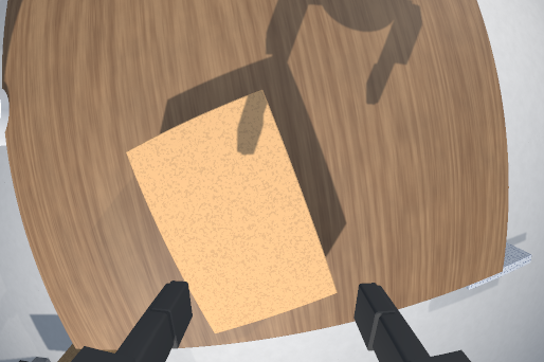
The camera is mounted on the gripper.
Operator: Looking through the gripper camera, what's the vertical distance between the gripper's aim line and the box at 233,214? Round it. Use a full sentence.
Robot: The gripper's vertical error to the box, expressed in its own frame, is 0.02m up.
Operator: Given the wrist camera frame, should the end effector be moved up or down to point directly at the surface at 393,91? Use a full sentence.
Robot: In the camera picture, the vertical way to aim at the surface at 393,91 is up.
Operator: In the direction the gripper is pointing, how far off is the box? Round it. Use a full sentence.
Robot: The approach-axis offset between the TCP and the box is 0.10m.
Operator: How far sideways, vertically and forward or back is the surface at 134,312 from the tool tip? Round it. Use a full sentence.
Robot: To bring the fingertips to the surface at 134,312, the gripper must move 0.18m left, 0.13m down and 0.17m forward.
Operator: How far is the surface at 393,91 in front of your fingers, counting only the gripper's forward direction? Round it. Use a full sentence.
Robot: In the pointing direction, the distance still to close between the jaws and the surface at 393,91 is 0.18m.
